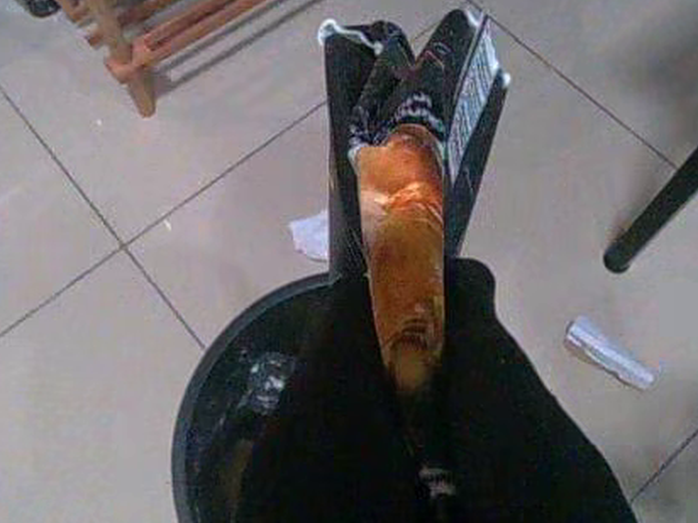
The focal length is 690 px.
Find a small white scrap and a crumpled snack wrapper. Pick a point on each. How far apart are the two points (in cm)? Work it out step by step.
Small white scrap: pixel (612, 352), depth ≈ 70.0 cm
Crumpled snack wrapper: pixel (404, 214), depth ≈ 8.0 cm
Offset across the image ≈ 29.5 cm
Depth offset = 70.0 − 8.0 = 62.0 cm
Distance = √(offset across the image² + depth offset²) = √(29.5² + 62.0²) = 68.7 cm
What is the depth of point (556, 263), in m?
0.754
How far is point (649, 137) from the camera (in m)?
0.811
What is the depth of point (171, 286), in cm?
76.9
